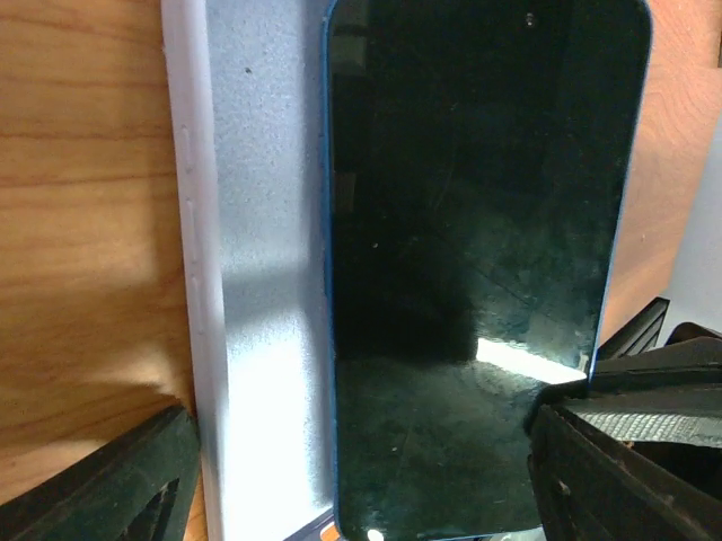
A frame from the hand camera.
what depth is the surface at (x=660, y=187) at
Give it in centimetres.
Approx. 38.6 centimetres.
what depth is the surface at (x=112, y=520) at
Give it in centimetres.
Approx. 6.5 centimetres.
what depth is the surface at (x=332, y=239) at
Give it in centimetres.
Approx. 9.2 centimetres.
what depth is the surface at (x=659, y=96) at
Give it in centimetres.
Approx. 30.5 centimetres.
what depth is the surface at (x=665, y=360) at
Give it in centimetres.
Approx. 13.6 centimetres.
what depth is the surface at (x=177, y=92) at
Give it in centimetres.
Approx. 7.6 centimetres.
